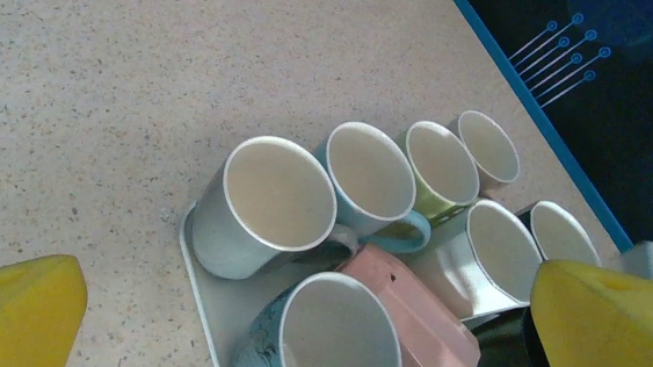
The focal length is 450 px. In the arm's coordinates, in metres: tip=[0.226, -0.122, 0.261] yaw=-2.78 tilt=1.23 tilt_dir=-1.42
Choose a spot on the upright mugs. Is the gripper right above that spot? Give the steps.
Upright mugs: pixel (277, 193)
Where the gripper would land: below the image
Gap right in the image ~ 0.078 m
Gap up in the image ~ 0.133 m
Image right, in the arm's axes = (cos(yaw), sin(yaw)) = (cos(-2.78), sin(-2.78)) = (-0.935, -0.354)
Image up, in the arm's axes = (-sin(yaw), cos(yaw)) = (0.354, -0.935)
Move = gap right * image right + gap up * image up = 0.078 * (-0.935, -0.354) + 0.133 * (0.354, -0.935) = (-0.026, -0.152) m
Goal = tip + move = (0.226, -0.122) + (-0.026, -0.152) = (0.200, -0.274) m
Length of the move = sqrt((-0.026)**2 + (-0.152)**2) = 0.154 m
Lined up (within 0.02 m)? 0.154 >= 0.02, so no
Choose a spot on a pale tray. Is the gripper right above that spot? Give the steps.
Pale tray: pixel (198, 280)
Where the gripper would land: below the image
Gap right in the image ~ 0.050 m
Gap up in the image ~ 0.087 m
Image right, in the arm's axes = (cos(yaw), sin(yaw)) = (cos(-2.78), sin(-2.78)) = (-0.935, -0.354)
Image up, in the arm's axes = (-sin(yaw), cos(yaw)) = (0.354, -0.935)
Move = gap right * image right + gap up * image up = 0.050 * (-0.935, -0.354) + 0.087 * (0.354, -0.935) = (-0.016, -0.099) m
Goal = tip + move = (0.226, -0.122) + (-0.016, -0.099) = (0.210, -0.221) m
Length of the move = sqrt((-0.016)**2 + (-0.099)**2) = 0.100 m
Lined up (within 0.02 m)? 0.100 >= 0.02, so no
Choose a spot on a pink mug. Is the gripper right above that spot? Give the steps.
Pink mug: pixel (411, 321)
Where the gripper would land: below the image
Gap right in the image ~ 0.182 m
Gap up in the image ~ 0.060 m
Image right, in the arm's axes = (cos(yaw), sin(yaw)) = (cos(-2.78), sin(-2.78)) = (-0.935, -0.354)
Image up, in the arm's axes = (-sin(yaw), cos(yaw)) = (0.354, -0.935)
Move = gap right * image right + gap up * image up = 0.182 * (-0.935, -0.354) + 0.060 * (0.354, -0.935) = (-0.149, -0.121) m
Goal = tip + move = (0.226, -0.122) + (-0.149, -0.121) = (0.077, -0.243) m
Length of the move = sqrt((-0.149)**2 + (-0.121)**2) = 0.192 m
Lined up (within 0.02 m)? 0.192 >= 0.02, so no
